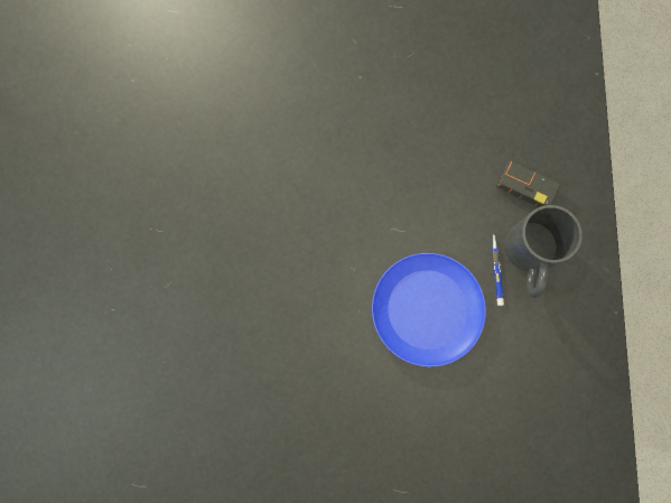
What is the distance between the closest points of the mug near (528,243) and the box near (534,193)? around 1.8 centimeters
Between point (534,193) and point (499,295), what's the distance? around 13.6 centimeters
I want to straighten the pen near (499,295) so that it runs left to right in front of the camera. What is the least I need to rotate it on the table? around 87°
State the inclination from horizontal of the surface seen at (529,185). around 0°
